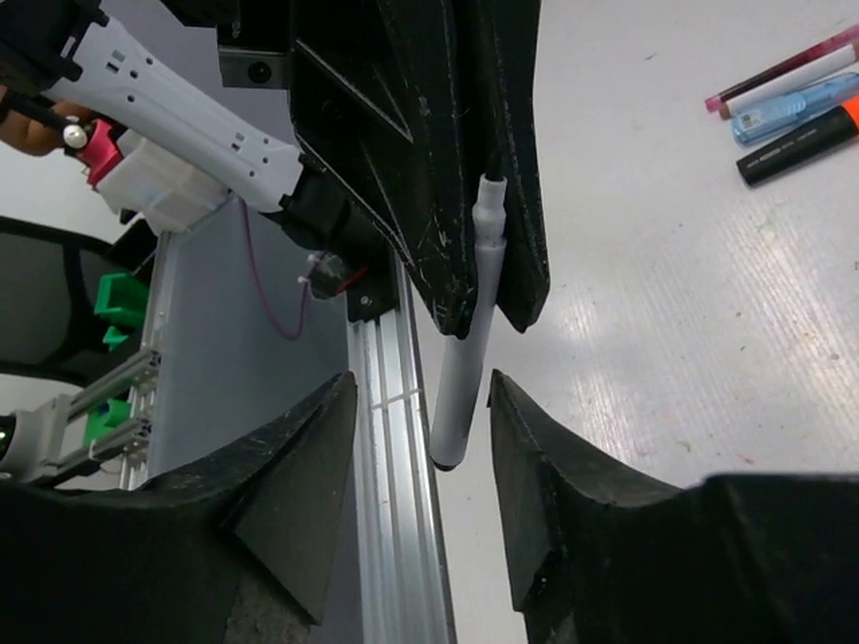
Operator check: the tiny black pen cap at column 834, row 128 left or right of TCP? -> Right.
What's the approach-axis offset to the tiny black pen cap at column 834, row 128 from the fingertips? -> 26.2 cm.
